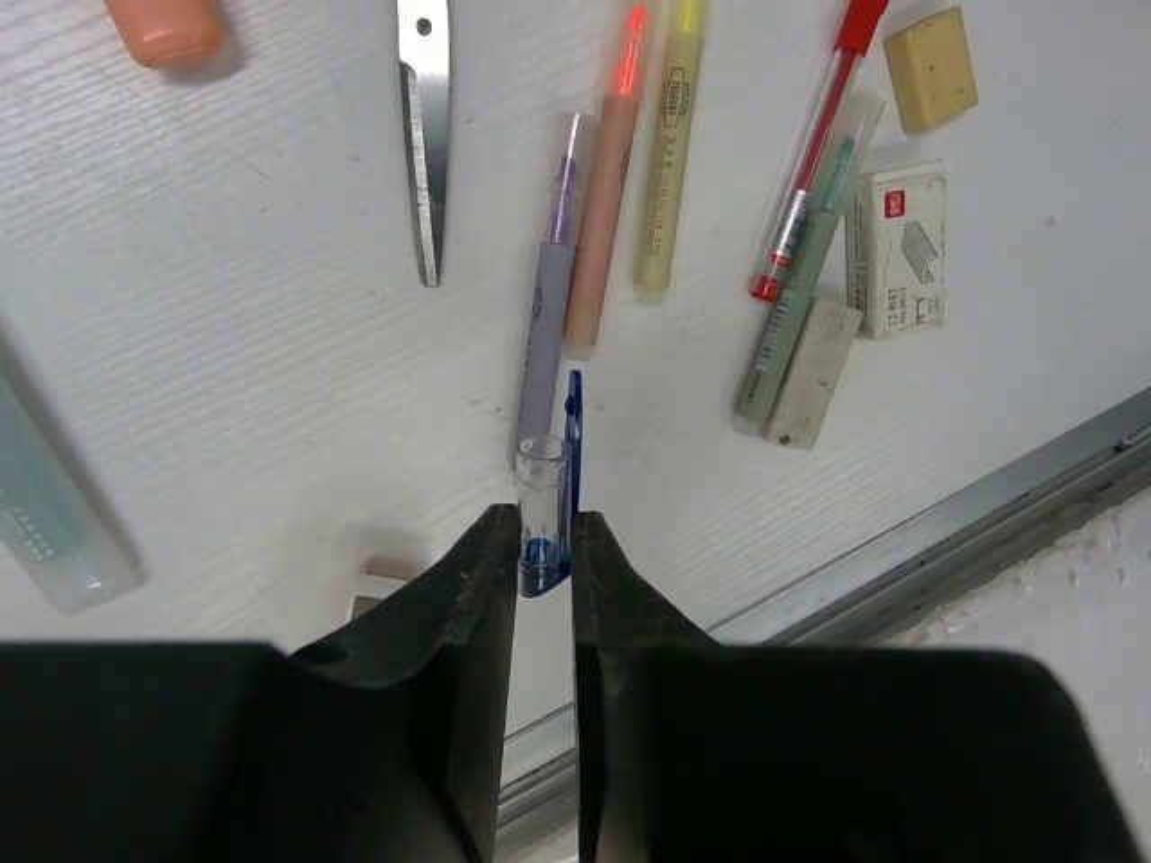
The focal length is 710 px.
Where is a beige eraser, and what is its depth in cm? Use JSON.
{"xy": [928, 58], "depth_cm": 22.6}
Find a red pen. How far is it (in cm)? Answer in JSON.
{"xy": [777, 247], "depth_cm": 23.7}
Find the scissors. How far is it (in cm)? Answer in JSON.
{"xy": [425, 31], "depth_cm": 19.5}
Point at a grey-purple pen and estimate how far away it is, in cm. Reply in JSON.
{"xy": [578, 126], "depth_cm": 21.0}
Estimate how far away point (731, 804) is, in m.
0.030
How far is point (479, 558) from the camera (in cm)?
11.2
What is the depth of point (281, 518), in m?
0.227
